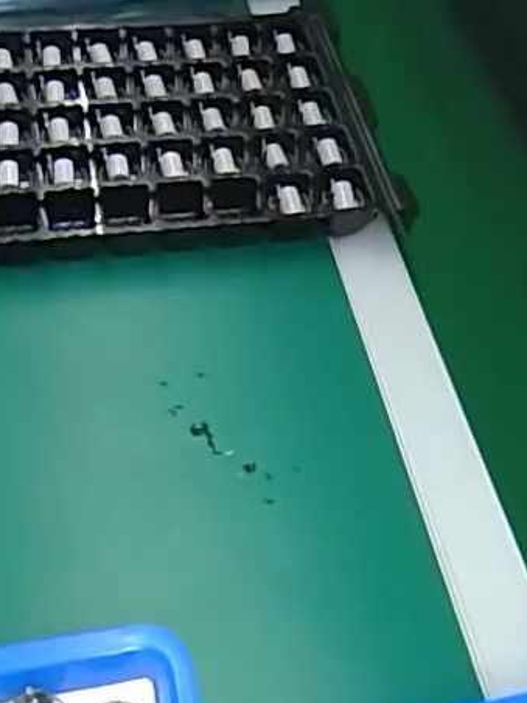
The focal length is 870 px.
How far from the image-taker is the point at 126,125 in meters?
0.544

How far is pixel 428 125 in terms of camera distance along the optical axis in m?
1.385

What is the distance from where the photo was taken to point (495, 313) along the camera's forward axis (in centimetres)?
137.8

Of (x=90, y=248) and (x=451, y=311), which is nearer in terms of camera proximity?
(x=90, y=248)

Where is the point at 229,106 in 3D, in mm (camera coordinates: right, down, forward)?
(-22, -158, 555)

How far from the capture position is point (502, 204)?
140.1 cm

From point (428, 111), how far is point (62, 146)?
975 mm

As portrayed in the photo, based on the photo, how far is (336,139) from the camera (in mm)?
548

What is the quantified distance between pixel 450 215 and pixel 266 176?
0.952 meters

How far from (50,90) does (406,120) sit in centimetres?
91.8

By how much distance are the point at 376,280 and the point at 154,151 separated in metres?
0.156

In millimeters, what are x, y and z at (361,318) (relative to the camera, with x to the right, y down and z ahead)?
(56, -20, 506)

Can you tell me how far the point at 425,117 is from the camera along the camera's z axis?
1.382 m

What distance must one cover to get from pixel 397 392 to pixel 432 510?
0.066 m

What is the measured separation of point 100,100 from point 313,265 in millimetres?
178

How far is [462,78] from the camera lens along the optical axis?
1.356m

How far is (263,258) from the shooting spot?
1.703 ft

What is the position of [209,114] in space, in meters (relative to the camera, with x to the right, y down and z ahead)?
(-0.035, -0.153, 0.554)

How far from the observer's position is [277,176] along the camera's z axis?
1.739ft
